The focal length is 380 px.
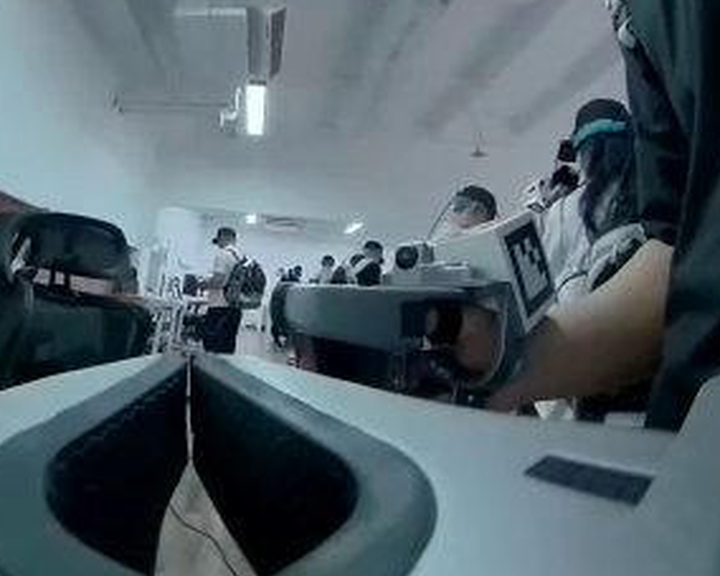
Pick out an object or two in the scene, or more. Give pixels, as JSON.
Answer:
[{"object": "chair", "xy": [19, 310]}]

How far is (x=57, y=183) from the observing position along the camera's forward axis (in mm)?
2315

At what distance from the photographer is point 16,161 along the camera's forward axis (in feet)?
5.687

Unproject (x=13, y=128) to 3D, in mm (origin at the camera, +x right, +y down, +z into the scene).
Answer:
(-2166, -936, 1611)

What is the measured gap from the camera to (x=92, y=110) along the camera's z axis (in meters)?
2.629

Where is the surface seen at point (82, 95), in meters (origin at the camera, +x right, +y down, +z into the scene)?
(-2.314, -1.610, 2.397)

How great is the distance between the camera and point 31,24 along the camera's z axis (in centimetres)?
144.2

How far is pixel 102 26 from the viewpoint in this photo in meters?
2.241

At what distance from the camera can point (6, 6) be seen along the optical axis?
1149 millimetres

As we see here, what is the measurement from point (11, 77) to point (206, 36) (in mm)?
1446

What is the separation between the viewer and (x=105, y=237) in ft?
3.122

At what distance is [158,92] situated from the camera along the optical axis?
3.416m
